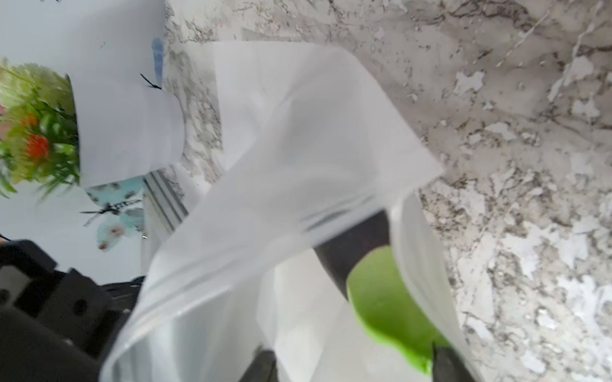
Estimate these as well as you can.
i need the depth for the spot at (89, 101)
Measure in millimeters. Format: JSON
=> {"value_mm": 417}
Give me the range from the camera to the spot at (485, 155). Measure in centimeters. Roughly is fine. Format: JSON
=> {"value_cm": 17}
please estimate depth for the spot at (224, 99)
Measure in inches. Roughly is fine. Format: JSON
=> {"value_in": 15}
